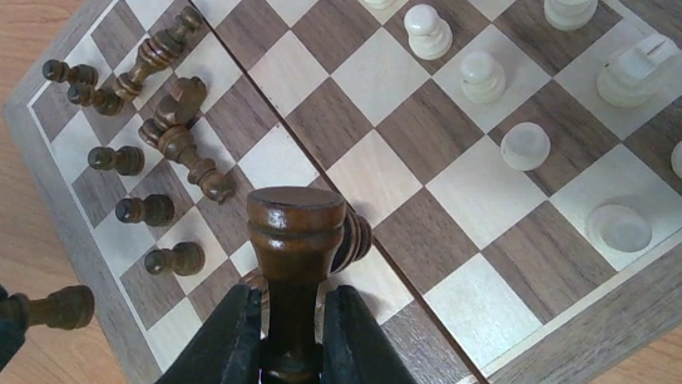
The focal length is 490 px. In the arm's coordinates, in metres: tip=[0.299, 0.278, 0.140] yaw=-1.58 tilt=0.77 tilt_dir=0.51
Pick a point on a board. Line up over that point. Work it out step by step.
Board: at (484, 272)
Spot straight below the gripper: (297, 305)
Offset right in the image ≈ 0.025 m
Offset up in the image ≈ -0.003 m
Image right, in the arm's axes = (cos(yaw), sin(yaw)) = (cos(-1.58), sin(-1.58)) = (-0.009, -1.000)
Image up, in the arm's axes = (-sin(yaw), cos(yaw)) = (1.000, -0.009)
Move = offset right * image right + offset up * image up = 0.025 * (-0.009, -1.000) + (-0.003) * (1.000, -0.009) = (-0.003, -0.025) m
New position = tip + move = (0.299, 0.278) + (-0.003, -0.025) = (0.296, 0.253) m
Distance to move = sqrt((-0.003)^2 + (-0.025)^2) = 0.025 m
Already lined up (within 0.02 m)? 0.025 >= 0.02, so no
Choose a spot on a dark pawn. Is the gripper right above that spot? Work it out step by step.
Dark pawn: at (128, 160)
Spot straight below the gripper: (297, 305)
Offset right in the image ≈ -0.135 m
Offset up in the image ≈ 0.046 m
Image right, in the arm's axes = (cos(yaw), sin(yaw)) = (cos(-1.58), sin(-1.58)) = (-0.009, -1.000)
Image up, in the arm's axes = (-sin(yaw), cos(yaw)) = (1.000, -0.009)
Move = offset right * image right + offset up * image up = -0.135 * (-0.009, -1.000) + 0.046 * (1.000, -0.009) = (0.047, 0.135) m
New position = tip + move = (0.299, 0.278) + (0.047, 0.135) = (0.346, 0.413) m
Distance to move = sqrt(0.047^2 + 0.135^2) = 0.143 m
Lined up (within 0.02 m)? 0.143 >= 0.02, so no
